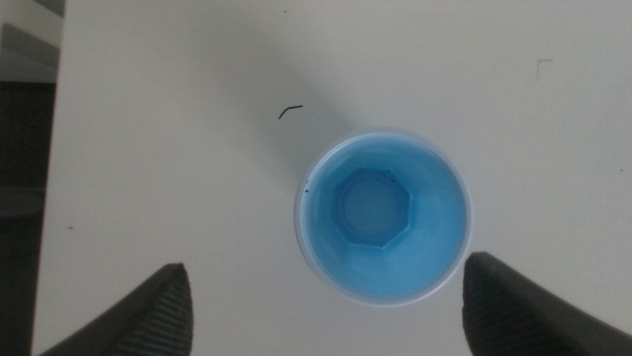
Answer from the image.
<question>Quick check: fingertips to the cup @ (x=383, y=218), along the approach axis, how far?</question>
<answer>12.5 centimeters</answer>
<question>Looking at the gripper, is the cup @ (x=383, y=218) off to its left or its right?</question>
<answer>right</answer>
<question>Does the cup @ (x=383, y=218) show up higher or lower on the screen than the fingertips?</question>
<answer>higher</answer>
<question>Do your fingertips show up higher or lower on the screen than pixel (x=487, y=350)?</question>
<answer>higher</answer>
